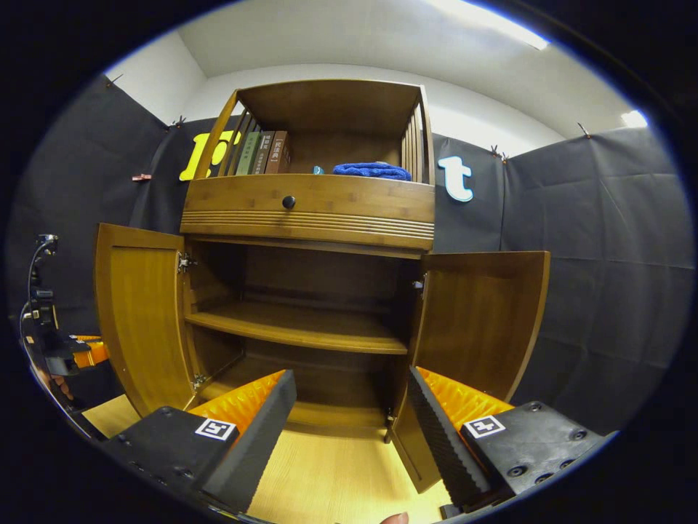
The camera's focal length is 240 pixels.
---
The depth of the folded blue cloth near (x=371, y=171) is 21 inches.
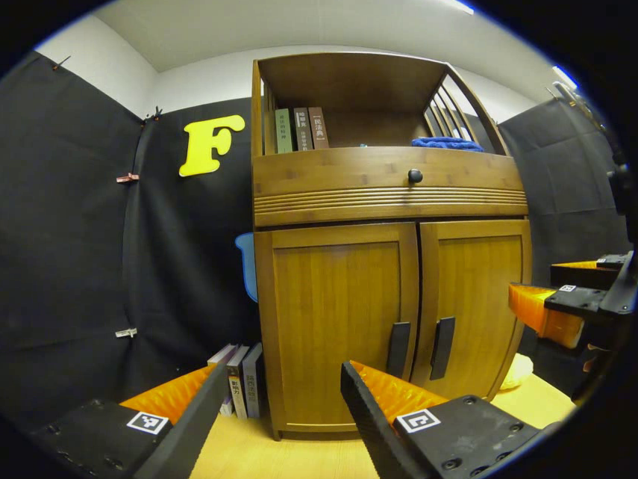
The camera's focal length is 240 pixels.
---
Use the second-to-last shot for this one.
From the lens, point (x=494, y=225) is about 40 inches away.
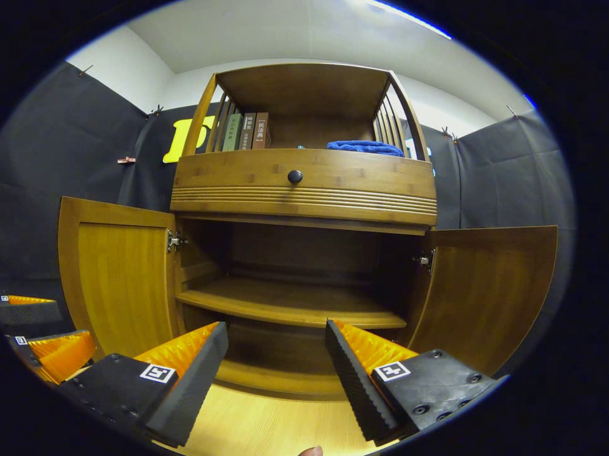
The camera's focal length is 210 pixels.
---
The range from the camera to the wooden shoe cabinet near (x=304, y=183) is 14 inches.
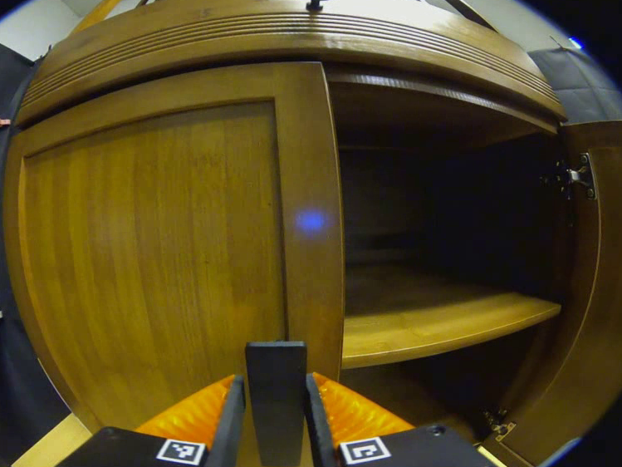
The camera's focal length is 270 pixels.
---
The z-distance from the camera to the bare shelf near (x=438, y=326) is 8 inches.
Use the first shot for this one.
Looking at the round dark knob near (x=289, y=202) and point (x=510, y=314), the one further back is the round dark knob near (x=289, y=202).
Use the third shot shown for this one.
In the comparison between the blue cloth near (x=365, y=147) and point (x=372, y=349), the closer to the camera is point (x=372, y=349).
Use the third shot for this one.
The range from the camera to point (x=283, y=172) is 14 inches.
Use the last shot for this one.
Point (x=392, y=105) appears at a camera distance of 8 inches.
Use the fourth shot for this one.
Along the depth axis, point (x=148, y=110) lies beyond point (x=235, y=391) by 1 inch.
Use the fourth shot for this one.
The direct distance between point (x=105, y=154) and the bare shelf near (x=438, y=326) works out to 12 inches.
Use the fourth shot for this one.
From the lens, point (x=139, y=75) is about 5 inches away.
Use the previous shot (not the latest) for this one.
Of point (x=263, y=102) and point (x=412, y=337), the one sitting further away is point (x=263, y=102).
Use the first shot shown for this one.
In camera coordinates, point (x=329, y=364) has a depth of 29 inches.
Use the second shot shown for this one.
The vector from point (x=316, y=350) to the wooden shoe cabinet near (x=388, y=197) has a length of 13 inches.
